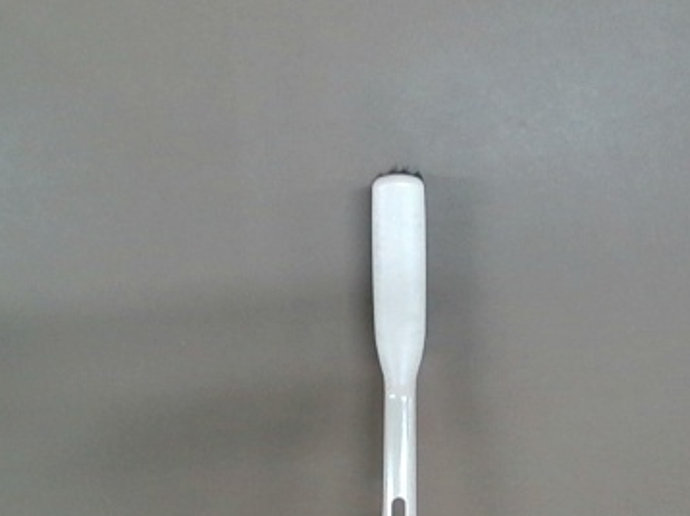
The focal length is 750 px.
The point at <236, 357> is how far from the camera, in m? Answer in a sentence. The point at <236, 357> sits about 0.620 meters away.
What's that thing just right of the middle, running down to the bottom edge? A white brush
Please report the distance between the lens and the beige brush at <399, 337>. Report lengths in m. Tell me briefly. About 0.555 meters from the camera.
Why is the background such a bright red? The background isn't red; it's a dull grey.
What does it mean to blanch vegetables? Boil briefly, then cool in ice water
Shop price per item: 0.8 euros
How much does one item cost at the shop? One item costs 0.8 euros.
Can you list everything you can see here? A white brush with dark bristles, on a grey surface
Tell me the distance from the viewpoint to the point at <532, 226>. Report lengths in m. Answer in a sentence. Its depth is about 0.580 meters.
